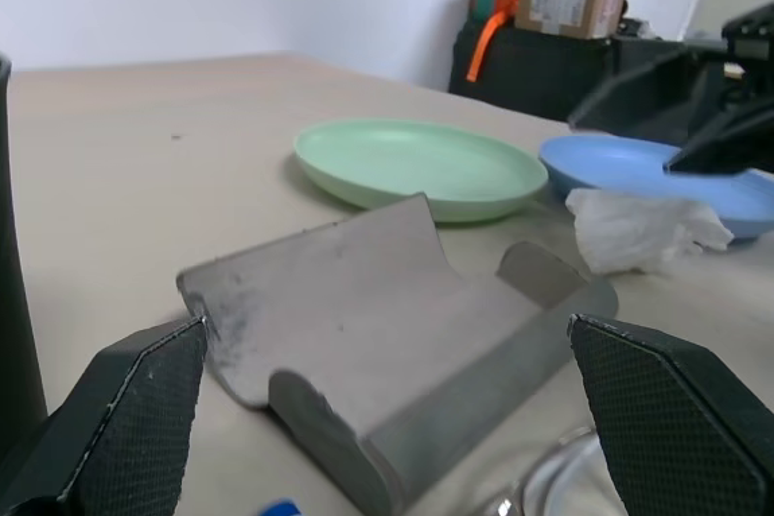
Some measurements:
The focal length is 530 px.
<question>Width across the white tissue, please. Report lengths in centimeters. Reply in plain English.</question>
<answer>Around 4.2 centimeters, I'd say.</answer>
